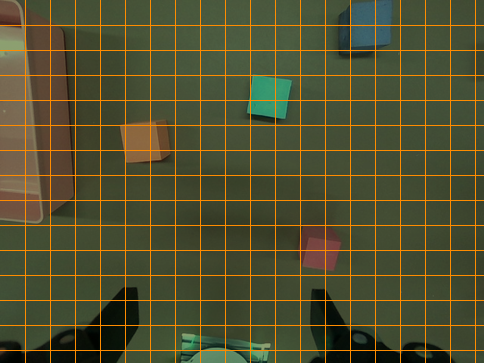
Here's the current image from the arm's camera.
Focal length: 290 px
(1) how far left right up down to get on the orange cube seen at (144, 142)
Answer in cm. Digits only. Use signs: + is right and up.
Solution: [-15.2, 10.3]
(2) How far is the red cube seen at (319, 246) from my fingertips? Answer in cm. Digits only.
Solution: 38.2
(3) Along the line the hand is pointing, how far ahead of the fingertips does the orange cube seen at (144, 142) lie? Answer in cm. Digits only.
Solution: 31.7
